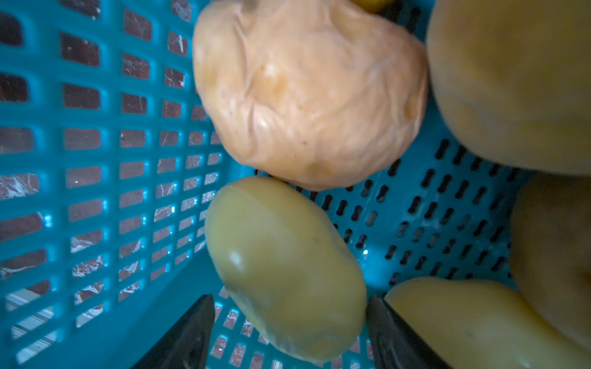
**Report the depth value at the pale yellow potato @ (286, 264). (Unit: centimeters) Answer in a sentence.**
The pale yellow potato @ (286, 264) has a depth from the camera of 8.0 centimeters.

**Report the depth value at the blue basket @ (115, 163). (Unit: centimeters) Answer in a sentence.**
The blue basket has a depth from the camera of 6.7 centimeters.

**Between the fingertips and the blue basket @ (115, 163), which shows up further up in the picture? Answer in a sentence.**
The blue basket @ (115, 163) is further up in the picture.

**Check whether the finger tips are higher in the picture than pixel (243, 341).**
Yes.

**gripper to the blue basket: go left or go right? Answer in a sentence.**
To grasp the blue basket, the jaws have to slide left.

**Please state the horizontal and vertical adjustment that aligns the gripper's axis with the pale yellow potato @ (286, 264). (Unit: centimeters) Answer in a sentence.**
In the wrist camera view, aligning the jaws with the pale yellow potato @ (286, 264) takes a move of 0.1 centimeters to the left and 2.7 centimeters up.

